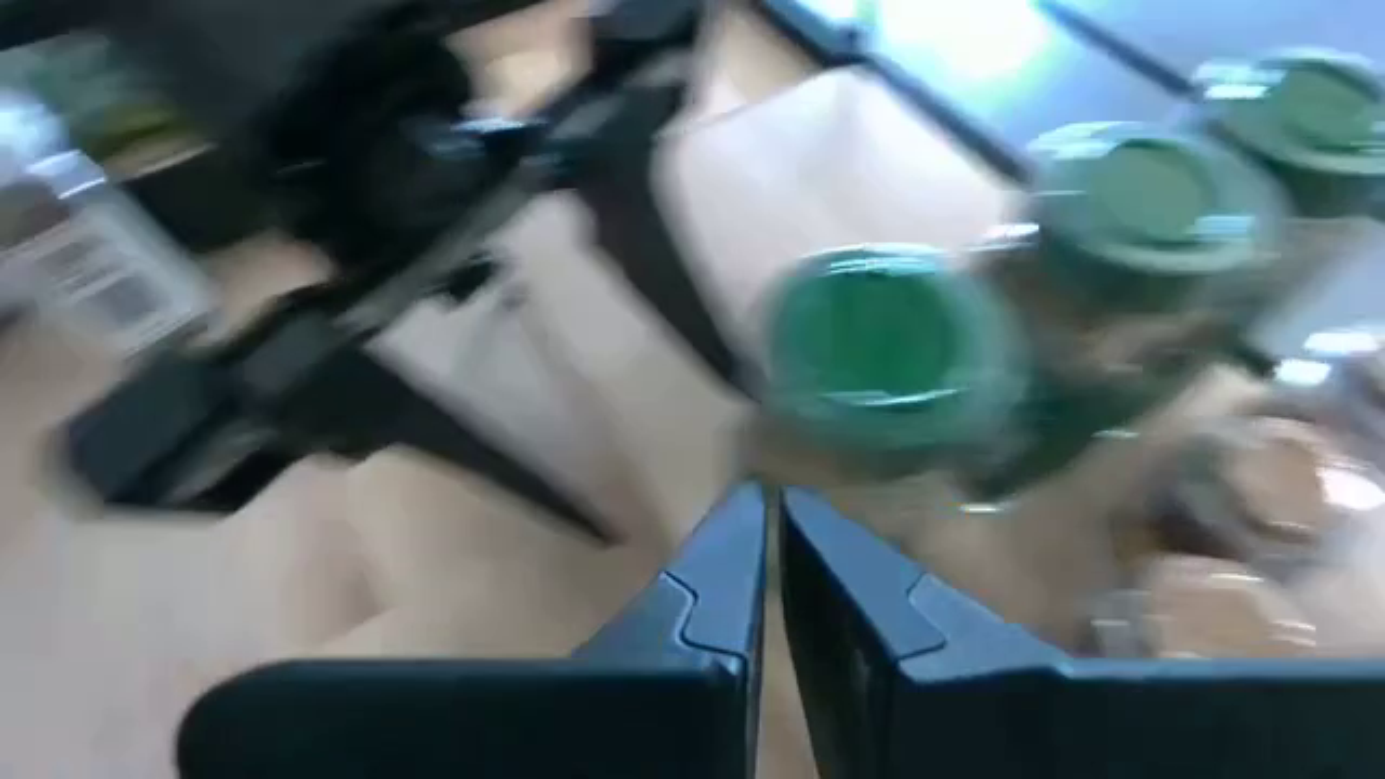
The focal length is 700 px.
(1) Is the green lid located at (1156,213) wider than a width of 8 cm?
Solution: Nope.
(2) Considering the location of the green-lidded spice jar located at (1132,267), what displacement along the camera's left/right, up/down and forward/back would the green lid located at (1156,213) need to reach it? Report lengths in centimetres.
Solution: 0.8 cm to the left, 1.2 cm down, 0.5 cm back.
